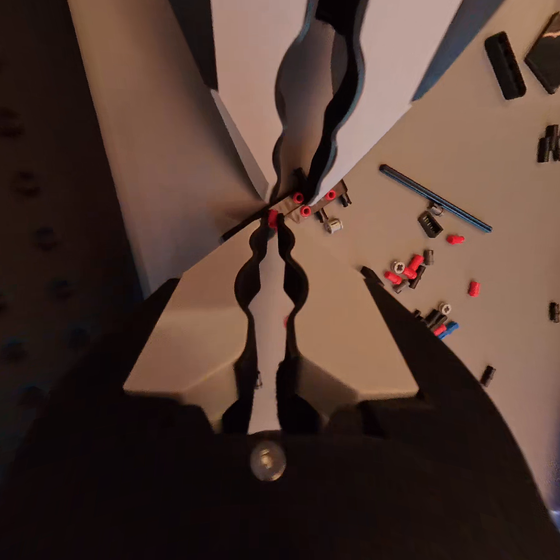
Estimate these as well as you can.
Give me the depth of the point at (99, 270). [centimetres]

13.1

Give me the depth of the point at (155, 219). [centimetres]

14.5

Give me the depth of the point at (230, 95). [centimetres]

9.1

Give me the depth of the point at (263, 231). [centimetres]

12.0

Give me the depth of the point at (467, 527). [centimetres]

4.7

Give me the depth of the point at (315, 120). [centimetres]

15.2

